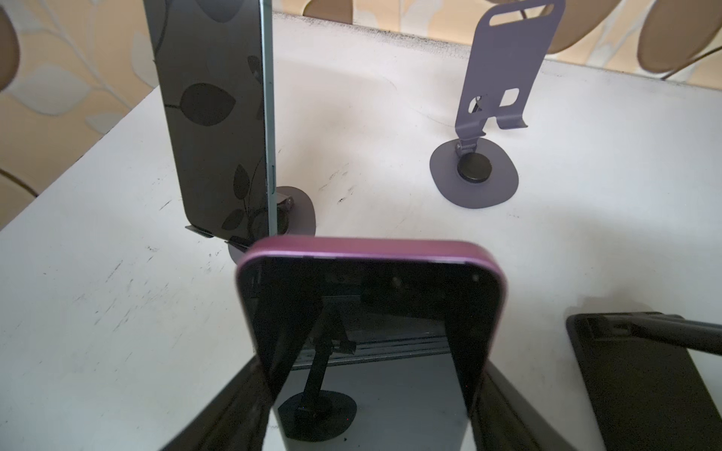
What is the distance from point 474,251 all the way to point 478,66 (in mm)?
165

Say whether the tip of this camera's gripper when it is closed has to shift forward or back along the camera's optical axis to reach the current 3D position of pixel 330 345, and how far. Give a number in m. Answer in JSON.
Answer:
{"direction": "back", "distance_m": 0.018}

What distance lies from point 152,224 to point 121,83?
0.889 ft

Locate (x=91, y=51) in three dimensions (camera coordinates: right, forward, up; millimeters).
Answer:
(-368, 333, 205)

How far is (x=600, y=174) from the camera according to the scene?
249mm

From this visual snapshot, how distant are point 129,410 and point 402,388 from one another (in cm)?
22.4

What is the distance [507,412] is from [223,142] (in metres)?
0.172

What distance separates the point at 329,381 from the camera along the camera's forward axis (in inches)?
3.31

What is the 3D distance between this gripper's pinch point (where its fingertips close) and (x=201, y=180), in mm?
149

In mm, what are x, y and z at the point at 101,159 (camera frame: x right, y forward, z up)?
(-314, 295, 65)

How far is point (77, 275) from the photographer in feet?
0.761

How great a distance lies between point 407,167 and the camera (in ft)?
0.869

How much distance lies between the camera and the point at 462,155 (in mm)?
262

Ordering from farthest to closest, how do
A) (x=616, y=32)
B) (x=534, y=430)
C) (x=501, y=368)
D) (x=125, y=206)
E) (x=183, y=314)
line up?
(x=616, y=32) > (x=125, y=206) > (x=183, y=314) > (x=501, y=368) > (x=534, y=430)

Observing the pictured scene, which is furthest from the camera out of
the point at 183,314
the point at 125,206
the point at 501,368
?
the point at 125,206

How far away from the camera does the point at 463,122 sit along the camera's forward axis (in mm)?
211

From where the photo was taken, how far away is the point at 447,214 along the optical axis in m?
0.239

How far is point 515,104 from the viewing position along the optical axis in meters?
0.207

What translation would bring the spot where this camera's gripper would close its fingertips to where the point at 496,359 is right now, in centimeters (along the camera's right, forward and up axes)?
(9.3, 9.0, -4.6)

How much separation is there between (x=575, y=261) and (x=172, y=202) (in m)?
0.384

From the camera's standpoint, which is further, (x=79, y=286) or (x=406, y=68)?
(x=406, y=68)

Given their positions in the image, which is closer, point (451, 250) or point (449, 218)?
point (451, 250)

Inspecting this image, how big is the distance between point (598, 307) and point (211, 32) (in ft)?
1.000

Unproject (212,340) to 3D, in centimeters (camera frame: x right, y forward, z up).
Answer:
(-12.6, 20.1, -9.1)

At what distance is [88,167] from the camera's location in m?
0.290

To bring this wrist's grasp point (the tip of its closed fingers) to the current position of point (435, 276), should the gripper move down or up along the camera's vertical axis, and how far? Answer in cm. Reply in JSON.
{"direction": "up", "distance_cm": 3.7}

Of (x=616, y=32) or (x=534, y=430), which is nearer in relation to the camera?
(x=534, y=430)
